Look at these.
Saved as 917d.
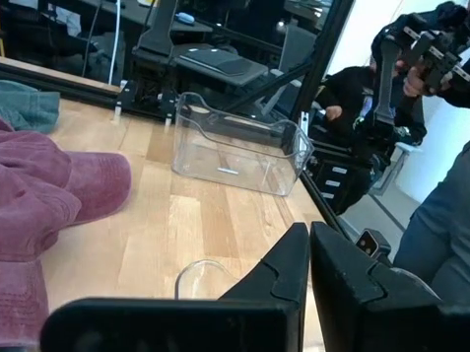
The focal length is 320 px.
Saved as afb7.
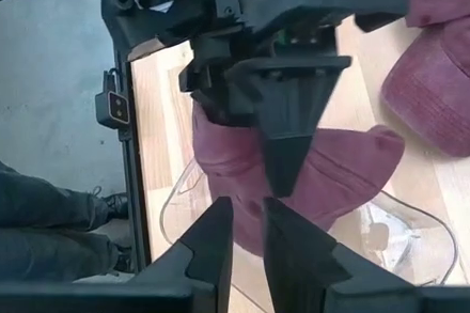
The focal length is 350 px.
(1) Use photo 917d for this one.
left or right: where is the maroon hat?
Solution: Left
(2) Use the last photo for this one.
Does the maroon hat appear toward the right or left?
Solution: Right
